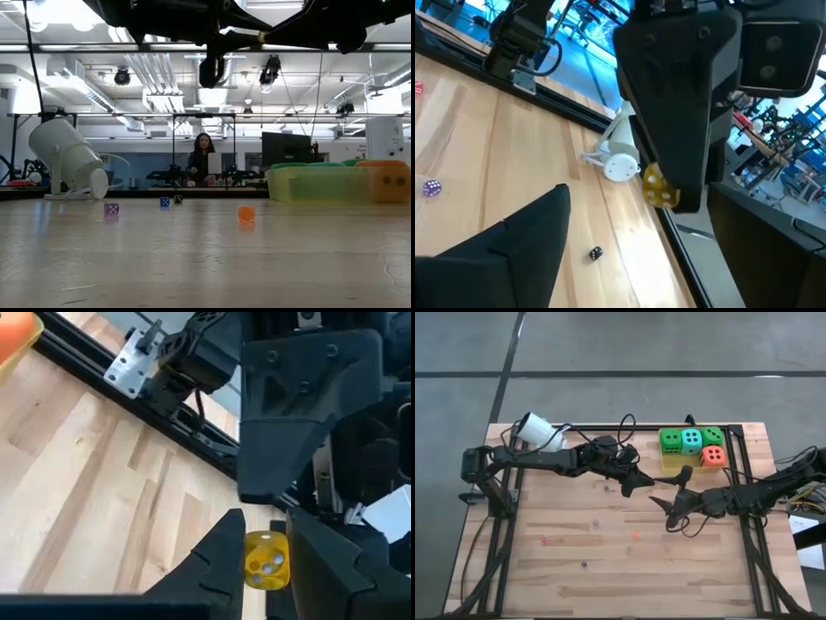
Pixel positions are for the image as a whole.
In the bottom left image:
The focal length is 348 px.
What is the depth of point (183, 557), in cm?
40.7
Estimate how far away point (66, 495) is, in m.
0.349
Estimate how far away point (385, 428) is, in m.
0.169
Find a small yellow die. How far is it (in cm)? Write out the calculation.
Location: (266, 561)
Edge pixels: (267, 530), (267, 590)
Size in pixels = 590 - 530 = 60 px
Real size ≈ 1.7 cm
Distance from the camera = focal length × real size / size in pixels = 348 × 1.7 / 60 = 9.9 cm
